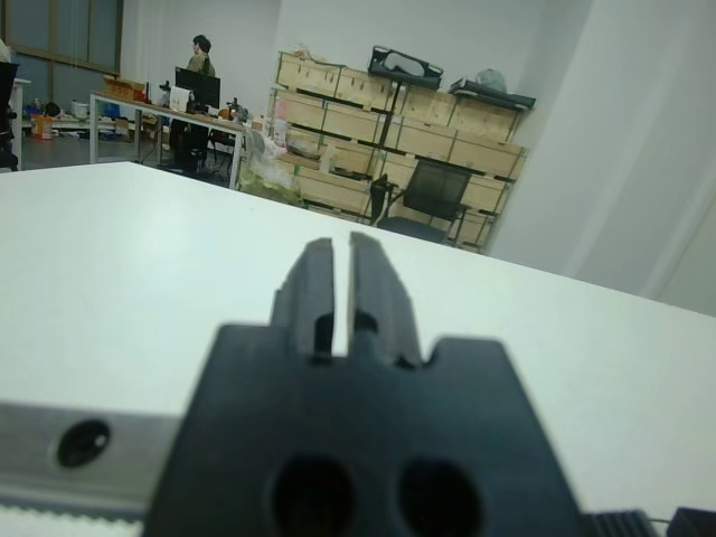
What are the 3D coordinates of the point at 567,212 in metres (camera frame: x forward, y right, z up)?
(2.482, 1.709, 0.443)

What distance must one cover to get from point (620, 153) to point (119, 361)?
10.247 feet

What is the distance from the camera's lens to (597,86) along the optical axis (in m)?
2.221

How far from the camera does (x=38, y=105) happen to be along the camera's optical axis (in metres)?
3.622

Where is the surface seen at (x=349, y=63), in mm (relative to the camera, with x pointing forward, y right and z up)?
(3040, 77, 1916)

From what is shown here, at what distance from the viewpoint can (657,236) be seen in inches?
95.36

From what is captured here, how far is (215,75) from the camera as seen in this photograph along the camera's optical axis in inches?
141.07

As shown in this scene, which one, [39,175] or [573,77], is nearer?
[39,175]

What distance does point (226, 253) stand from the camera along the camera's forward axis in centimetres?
37.9

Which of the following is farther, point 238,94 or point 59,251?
point 238,94

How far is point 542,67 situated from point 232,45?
307.4 cm

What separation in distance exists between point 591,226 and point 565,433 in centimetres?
287.6

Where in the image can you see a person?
(203, 57)

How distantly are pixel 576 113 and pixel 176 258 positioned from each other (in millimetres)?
2888

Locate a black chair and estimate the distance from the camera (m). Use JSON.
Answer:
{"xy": [431, 196], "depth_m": 2.516}

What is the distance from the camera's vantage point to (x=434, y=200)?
252.3cm

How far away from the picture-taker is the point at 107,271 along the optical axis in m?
0.291

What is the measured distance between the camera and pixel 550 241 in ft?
8.410

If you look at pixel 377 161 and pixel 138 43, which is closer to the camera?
pixel 377 161
